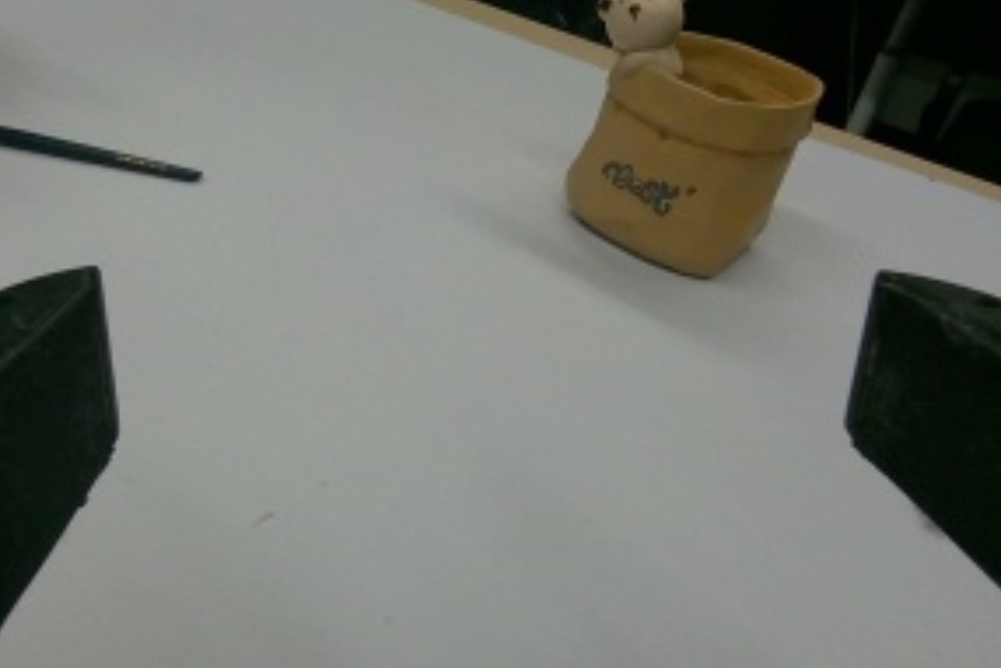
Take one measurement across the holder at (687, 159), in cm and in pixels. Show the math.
Actual span ≈ 9.8 cm
Edge pixels: (619, 244), (718, 39)
Span in the image = √((718 - 619)² + (244 - 39)²) = 228 px
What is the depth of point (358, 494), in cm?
20.8
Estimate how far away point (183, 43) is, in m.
0.465
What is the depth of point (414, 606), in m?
0.182
